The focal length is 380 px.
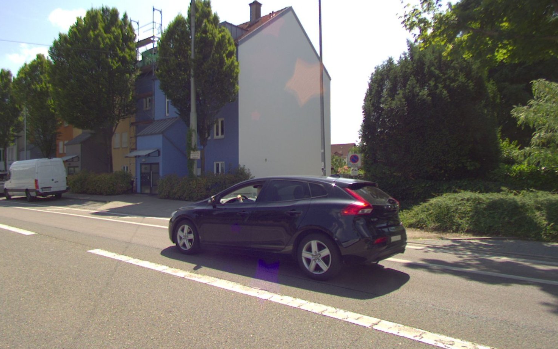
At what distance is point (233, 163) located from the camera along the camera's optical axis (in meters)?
23.2

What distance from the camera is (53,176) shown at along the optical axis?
2252 centimetres

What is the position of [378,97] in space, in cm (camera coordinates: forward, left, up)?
(1585, -403, 307)

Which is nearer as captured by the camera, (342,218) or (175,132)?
(342,218)

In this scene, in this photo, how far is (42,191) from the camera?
2194 cm

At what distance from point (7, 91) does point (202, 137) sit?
31.5 m

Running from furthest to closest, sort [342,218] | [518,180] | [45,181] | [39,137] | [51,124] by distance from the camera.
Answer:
[39,137] → [51,124] → [45,181] → [518,180] → [342,218]

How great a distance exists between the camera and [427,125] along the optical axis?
14.7m

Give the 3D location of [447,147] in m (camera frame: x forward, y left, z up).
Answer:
(14.30, -6.03, 0.95)

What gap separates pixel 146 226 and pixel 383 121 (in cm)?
968

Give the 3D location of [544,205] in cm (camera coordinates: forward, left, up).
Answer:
(1010, -653, -74)

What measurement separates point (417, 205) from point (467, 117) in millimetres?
11485

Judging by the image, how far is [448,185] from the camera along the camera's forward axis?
1462cm

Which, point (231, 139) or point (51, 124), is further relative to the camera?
point (51, 124)

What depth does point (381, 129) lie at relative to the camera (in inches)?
606

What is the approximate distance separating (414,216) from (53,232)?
860cm

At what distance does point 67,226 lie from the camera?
34.0 feet

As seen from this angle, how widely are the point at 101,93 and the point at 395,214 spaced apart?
24.6 m

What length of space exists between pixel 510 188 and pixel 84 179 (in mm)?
25274

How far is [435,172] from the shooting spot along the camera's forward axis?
51.0 feet

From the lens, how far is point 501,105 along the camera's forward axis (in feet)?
51.3

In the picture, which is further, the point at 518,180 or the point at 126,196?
the point at 126,196

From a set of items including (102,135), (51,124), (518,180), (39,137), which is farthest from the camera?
(39,137)
